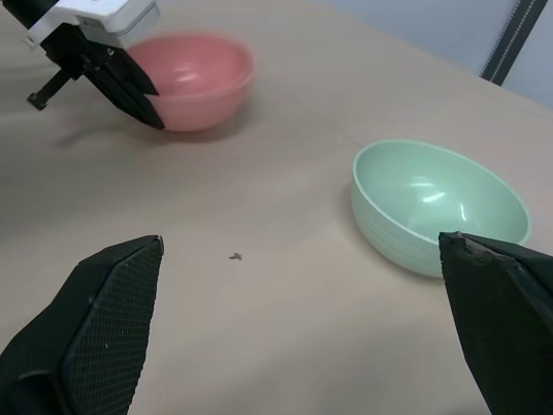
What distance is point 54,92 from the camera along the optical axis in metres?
0.320

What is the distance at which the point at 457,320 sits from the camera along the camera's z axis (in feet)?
0.305

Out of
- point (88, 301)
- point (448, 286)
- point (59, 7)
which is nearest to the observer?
point (88, 301)

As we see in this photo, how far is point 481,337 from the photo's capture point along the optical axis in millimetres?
81

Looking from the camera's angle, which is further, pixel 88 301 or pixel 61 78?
pixel 61 78

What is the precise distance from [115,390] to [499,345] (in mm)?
70

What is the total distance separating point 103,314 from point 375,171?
29.4 cm

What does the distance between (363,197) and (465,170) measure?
0.115m

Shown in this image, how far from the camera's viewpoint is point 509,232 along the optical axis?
0.308 meters

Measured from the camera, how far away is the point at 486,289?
7.9cm

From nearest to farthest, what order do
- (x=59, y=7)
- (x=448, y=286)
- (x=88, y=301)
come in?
(x=88, y=301) → (x=448, y=286) → (x=59, y=7)

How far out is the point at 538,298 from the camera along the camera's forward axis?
0.220 feet

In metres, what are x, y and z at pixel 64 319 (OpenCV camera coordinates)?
(-0.033, 0.018, 0.063)

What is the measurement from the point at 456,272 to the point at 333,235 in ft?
0.738

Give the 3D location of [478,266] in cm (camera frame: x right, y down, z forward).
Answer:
(4.0, 1.2, 8.2)

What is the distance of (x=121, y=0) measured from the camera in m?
0.251

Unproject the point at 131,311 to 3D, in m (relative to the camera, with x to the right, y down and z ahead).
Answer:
(-0.029, 0.021, 0.080)

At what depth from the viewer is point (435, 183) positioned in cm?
35.1

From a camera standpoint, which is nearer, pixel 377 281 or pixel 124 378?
pixel 124 378

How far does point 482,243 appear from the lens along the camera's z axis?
0.085 meters

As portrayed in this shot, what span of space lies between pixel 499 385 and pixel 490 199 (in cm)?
28.7

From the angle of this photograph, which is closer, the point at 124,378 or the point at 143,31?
the point at 124,378

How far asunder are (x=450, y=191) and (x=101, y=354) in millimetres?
329
